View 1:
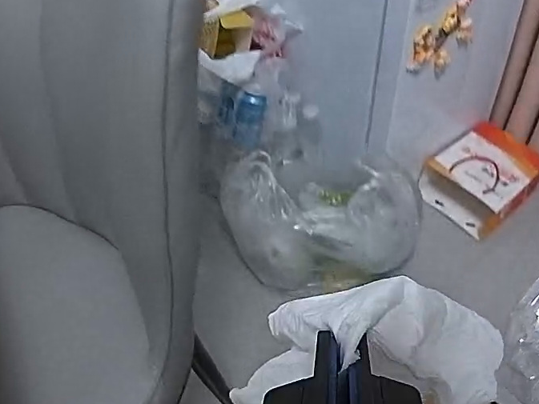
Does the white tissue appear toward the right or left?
right
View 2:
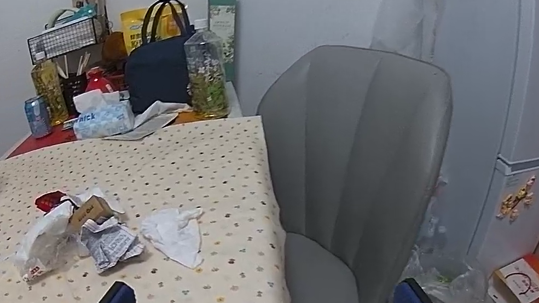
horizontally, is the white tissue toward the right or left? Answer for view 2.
left
